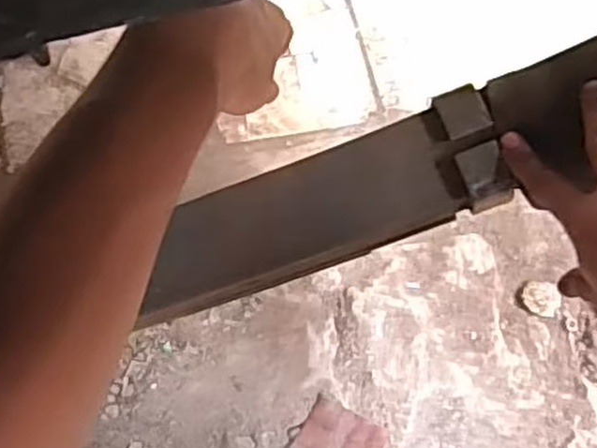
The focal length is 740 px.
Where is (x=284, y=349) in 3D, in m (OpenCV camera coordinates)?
(-0.014, 0.118, 0.695)

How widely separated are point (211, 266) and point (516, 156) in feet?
0.640

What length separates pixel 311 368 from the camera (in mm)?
696

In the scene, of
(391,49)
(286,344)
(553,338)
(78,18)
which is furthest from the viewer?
(391,49)

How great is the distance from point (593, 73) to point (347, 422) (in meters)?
0.372

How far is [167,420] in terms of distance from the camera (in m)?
0.669

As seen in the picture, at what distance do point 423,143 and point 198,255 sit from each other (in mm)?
158

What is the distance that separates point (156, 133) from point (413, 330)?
504mm

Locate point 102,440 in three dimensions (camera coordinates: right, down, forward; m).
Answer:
(-0.178, 0.197, 0.648)

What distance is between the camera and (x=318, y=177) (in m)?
0.486

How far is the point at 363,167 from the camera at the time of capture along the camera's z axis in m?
0.485

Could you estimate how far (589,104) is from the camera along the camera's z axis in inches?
18.17

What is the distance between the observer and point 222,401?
68.1 cm

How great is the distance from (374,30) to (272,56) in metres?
0.529

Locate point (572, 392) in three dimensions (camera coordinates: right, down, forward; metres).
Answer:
(0.263, 0.165, 0.750)

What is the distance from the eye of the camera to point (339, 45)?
2.868 ft

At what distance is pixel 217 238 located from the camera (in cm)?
48.3

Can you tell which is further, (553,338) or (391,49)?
(391,49)

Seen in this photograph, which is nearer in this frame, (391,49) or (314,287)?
(314,287)

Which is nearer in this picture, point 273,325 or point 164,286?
point 164,286

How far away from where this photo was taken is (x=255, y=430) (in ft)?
2.219

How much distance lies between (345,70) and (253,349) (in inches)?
13.54

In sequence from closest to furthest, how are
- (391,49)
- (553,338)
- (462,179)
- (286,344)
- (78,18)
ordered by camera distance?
(78,18)
(462,179)
(286,344)
(553,338)
(391,49)
